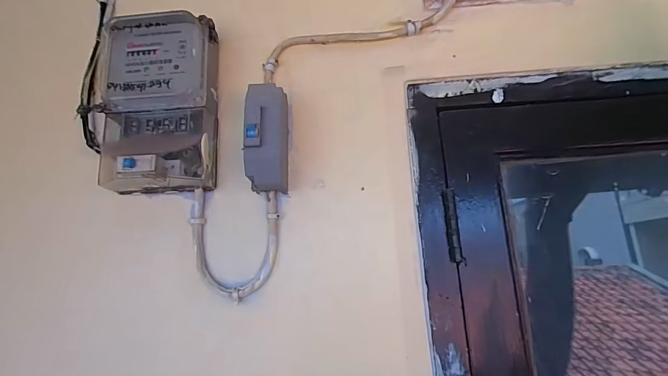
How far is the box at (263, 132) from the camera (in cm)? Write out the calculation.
Edge pixels: (265, 83), (265, 192)
True size ≈ 12.5 cm
Size in the image = 192 - 83 = 109 px
Focal length ≈ 350 px
Depth = focal length · true size / size in the image = 350 · 12.5 / 109 = 40.1 cm
